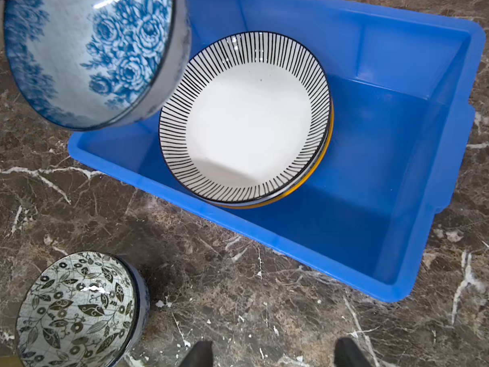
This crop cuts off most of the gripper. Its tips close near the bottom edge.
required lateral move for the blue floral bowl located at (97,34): left
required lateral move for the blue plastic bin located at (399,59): right
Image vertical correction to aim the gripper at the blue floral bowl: up
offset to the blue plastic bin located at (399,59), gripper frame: right 14.0 cm, up 8.1 cm and forward 26.5 cm
